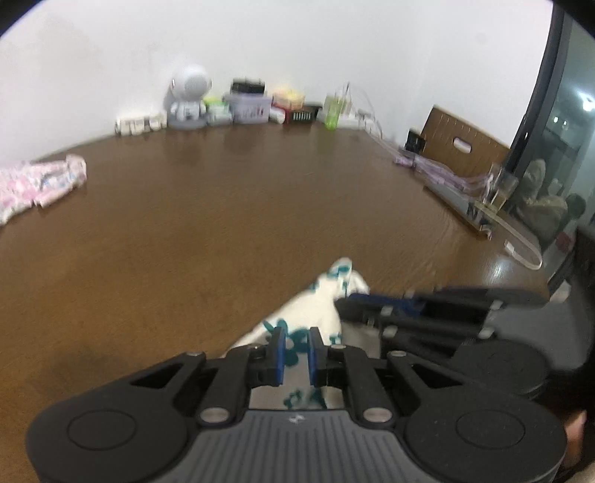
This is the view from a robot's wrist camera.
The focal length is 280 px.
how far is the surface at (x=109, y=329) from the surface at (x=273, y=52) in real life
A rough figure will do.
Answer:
0.73m
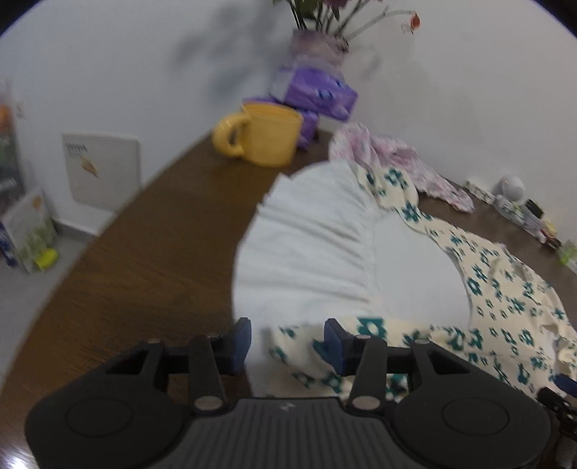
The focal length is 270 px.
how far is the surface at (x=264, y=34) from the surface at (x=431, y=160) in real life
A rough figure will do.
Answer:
0.57m
